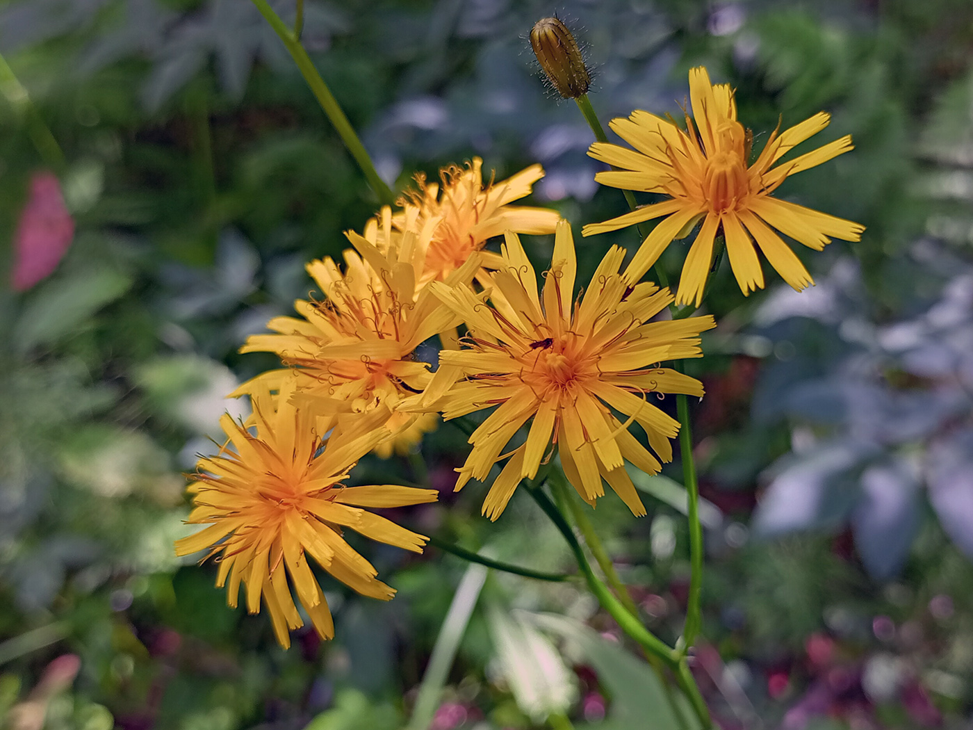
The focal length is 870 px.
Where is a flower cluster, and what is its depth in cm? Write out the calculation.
Pixel: (488, 352)
Edges: (181, 551), (823, 123)
Apparent size = sqrt((823 - 181)^2 + (551 - 123)^2) = 772 px
Actual size: about 8.4 cm
Distance = focal length * actual size / apparent size = 870 * 8.4 / 772 = 9.5 cm
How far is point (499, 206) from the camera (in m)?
0.105
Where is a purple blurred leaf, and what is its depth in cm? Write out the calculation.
Pixel: (810, 489)
Edges: (754, 530), (870, 447)
Apparent size = sqrt((870 - 754)^2 + (530 - 447)^2) = 143 px
Actual size: about 2.2 cm
Distance = focal length * actual size / apparent size = 870 * 2.2 / 143 = 13.4 cm
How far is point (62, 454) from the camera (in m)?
0.172
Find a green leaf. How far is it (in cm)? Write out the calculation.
Pixel: (66, 306)
Edges: (14, 338), (121, 272)
Apparent size = sqrt((121 - 14)^2 + (338 - 272)^2) = 126 px
Actual size: about 2.6 cm
Distance = focal length * actual size / apparent size = 870 * 2.6 / 126 = 18.0 cm
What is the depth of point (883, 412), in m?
0.136
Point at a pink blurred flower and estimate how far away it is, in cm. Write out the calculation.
Pixel: (41, 231)
Edges: (26, 290), (53, 173)
Apparent size = sqrt((53 - 26)^2 + (290 - 173)^2) = 120 px
Actual size: about 2.6 cm
Distance = focal length * actual size / apparent size = 870 * 2.6 / 120 = 18.9 cm
